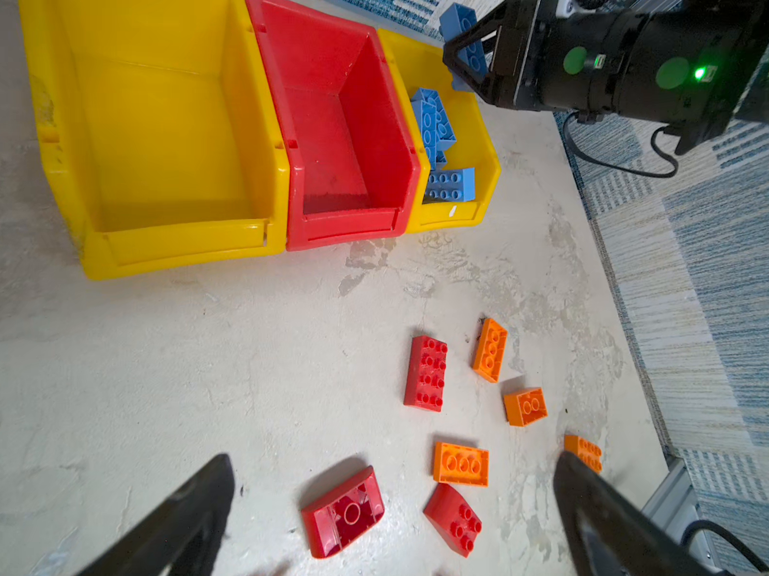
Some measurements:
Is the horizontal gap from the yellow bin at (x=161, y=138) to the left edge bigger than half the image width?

no

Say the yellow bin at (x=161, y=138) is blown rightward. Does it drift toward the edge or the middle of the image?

the middle

